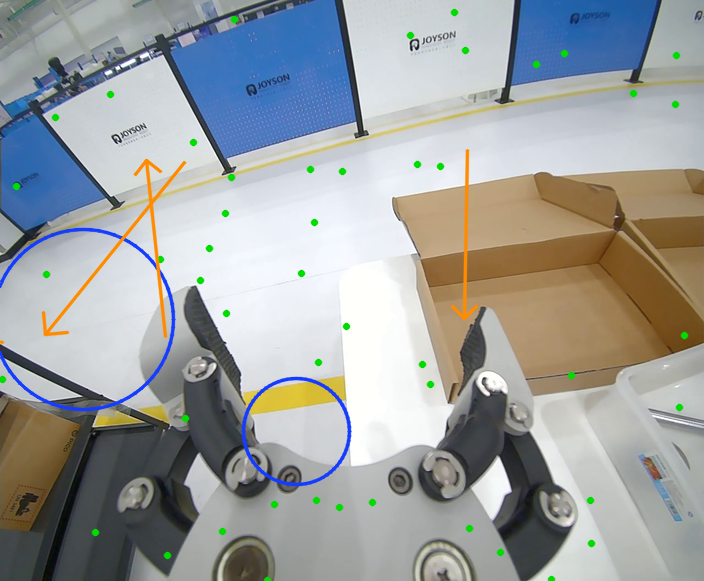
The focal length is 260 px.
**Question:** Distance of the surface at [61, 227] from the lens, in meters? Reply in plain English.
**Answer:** The depth of the surface at [61, 227] is 2.87 m.

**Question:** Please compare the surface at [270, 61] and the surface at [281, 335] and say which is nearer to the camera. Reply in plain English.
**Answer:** In the comparison between the surface at [270, 61] and the surface at [281, 335], the closer to the camera is the surface at [281, 335].

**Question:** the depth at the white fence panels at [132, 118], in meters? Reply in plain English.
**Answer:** The camera depth at the white fence panels at [132, 118] is 2.37 m.

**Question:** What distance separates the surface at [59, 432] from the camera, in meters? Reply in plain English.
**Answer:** The z-distance from the camera to the surface at [59, 432] is 0.70 m.

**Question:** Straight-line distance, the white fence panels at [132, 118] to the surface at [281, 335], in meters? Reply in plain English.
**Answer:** The white fence panels at [132, 118] and the surface at [281, 335] are 2.79 m apart.

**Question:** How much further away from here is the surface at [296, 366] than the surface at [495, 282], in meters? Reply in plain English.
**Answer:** The additional distance from the camera to the surface at [296, 366], beyond the surface at [495, 282], is 0.74 m.

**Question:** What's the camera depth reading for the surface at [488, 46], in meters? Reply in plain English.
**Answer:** The camera's distance to the surface at [488, 46] comes out to 2.13 m.

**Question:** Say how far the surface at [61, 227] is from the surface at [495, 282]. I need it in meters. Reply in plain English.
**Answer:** As the crow flies, the surface at [61, 227] to the surface at [495, 282] is 4.39 m.

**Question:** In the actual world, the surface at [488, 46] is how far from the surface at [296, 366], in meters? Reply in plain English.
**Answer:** The surface at [488, 46] and the surface at [296, 366] are 3.06 m apart.

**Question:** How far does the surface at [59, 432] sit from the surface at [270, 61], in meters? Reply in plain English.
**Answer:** The vector from the surface at [270, 61] to the surface at [59, 432] has a length of 2.94 m.

